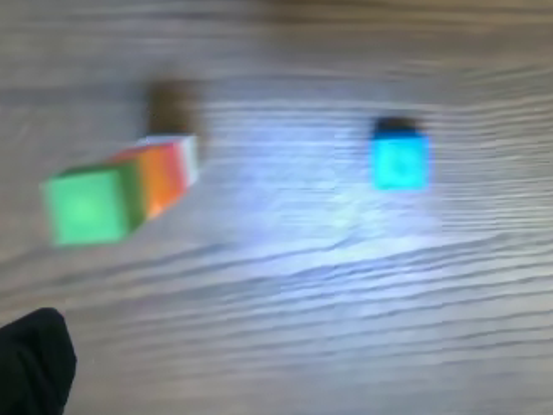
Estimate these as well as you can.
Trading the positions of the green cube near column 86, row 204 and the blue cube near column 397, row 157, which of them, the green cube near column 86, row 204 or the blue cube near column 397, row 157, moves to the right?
The green cube

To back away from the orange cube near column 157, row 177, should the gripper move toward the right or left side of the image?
Right

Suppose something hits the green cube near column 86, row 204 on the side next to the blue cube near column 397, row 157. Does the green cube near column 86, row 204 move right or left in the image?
Left

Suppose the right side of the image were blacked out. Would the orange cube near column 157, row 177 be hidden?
No

